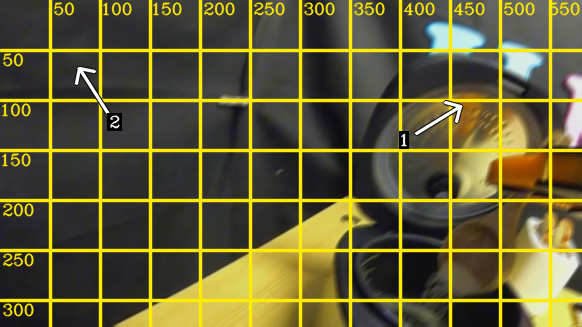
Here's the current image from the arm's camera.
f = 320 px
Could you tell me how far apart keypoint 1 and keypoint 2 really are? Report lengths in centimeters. 73.4
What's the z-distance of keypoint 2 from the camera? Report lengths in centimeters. 56.5
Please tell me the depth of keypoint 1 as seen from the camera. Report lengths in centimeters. 29.8
